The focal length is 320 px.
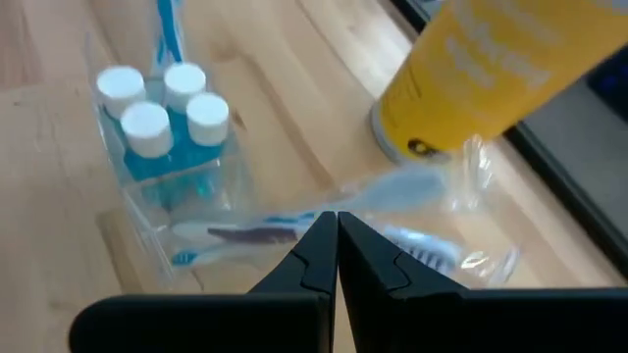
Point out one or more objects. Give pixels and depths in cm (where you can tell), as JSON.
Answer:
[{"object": "yellow jar", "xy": [491, 73], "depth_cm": 20.4}, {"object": "clear holder", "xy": [161, 212]}, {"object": "wooden worktop", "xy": [40, 265], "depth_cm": 20.5}]

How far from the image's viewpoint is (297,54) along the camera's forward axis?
347 mm

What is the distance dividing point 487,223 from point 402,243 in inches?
4.15

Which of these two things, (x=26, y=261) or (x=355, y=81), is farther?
(x=355, y=81)

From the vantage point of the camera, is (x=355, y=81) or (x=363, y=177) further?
(x=355, y=81)

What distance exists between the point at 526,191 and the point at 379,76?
0.690 feet

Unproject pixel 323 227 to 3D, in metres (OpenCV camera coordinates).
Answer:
(0.003, 0.015, 0.090)

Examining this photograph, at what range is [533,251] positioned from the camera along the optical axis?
0.323 meters

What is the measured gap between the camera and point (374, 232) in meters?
0.087

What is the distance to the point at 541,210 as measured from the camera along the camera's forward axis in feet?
1.148

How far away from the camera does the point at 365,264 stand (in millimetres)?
73

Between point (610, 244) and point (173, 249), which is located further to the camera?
point (610, 244)

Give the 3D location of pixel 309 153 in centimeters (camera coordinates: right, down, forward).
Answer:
(-0.3, -1.9, 29.7)

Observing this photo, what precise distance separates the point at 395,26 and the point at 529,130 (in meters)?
0.209

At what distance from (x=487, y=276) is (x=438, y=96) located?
178 millimetres

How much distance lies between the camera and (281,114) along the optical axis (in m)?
0.307

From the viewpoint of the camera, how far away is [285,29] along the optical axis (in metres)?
0.358

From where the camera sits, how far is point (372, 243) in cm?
7.9
